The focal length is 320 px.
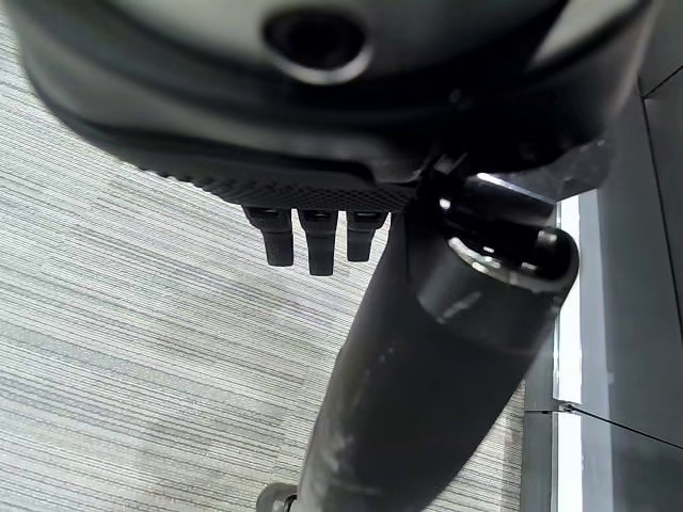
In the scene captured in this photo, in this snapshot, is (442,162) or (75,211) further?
(75,211)

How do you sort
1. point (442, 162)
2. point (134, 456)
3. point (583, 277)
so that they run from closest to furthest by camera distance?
point (442, 162) → point (134, 456) → point (583, 277)

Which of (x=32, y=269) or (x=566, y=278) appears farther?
(x=32, y=269)

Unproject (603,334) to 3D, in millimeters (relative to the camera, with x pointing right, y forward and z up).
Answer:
(457, 607, -122)

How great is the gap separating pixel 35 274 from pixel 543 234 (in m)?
0.707

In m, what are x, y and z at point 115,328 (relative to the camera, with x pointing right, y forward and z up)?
(-0.389, 0.524, -0.095)

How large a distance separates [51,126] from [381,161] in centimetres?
81.1

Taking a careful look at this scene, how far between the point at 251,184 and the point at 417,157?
0.120 ft

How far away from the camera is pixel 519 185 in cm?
6.8

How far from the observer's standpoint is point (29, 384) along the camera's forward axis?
18.23 inches

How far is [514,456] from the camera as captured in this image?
2.137ft

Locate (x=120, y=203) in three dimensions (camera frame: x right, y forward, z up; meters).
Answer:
(-0.426, 0.584, 0.117)

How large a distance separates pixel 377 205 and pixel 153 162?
4.8cm

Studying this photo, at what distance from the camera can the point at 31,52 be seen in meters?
0.063

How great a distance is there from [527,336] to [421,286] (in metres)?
0.027

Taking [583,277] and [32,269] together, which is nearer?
[32,269]

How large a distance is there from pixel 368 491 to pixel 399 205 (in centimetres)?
9.6

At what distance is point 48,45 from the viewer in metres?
0.060

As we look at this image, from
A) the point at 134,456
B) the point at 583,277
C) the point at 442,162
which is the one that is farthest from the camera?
the point at 583,277

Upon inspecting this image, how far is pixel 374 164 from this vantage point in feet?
0.211

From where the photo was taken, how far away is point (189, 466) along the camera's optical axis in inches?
19.45

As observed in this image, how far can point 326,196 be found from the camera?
79 mm

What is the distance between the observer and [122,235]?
570 millimetres
